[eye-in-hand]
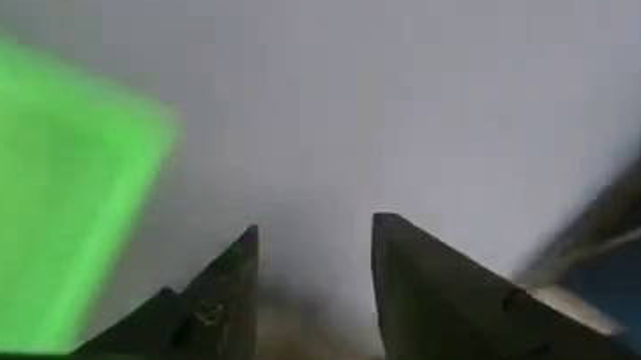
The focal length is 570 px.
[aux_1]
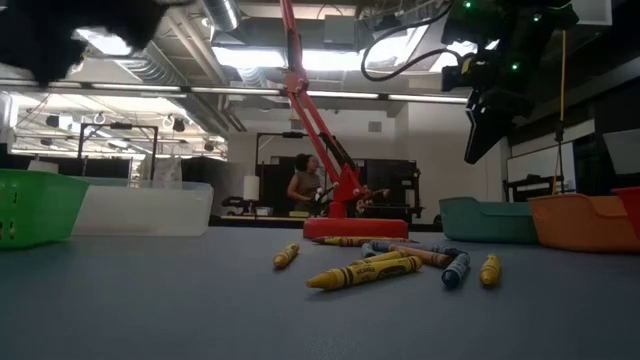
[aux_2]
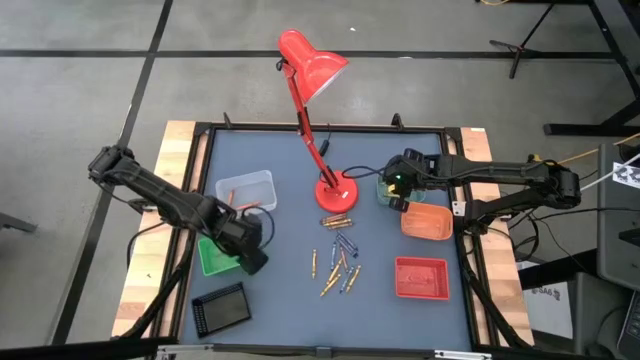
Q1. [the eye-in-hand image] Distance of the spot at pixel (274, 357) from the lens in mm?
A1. I'd estimate 286mm.

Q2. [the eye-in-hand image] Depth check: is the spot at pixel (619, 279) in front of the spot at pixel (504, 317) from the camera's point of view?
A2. no

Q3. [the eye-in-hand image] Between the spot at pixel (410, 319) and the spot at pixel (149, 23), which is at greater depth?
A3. The spot at pixel (149, 23) is more distant.

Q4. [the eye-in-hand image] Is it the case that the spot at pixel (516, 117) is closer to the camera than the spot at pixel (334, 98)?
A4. no

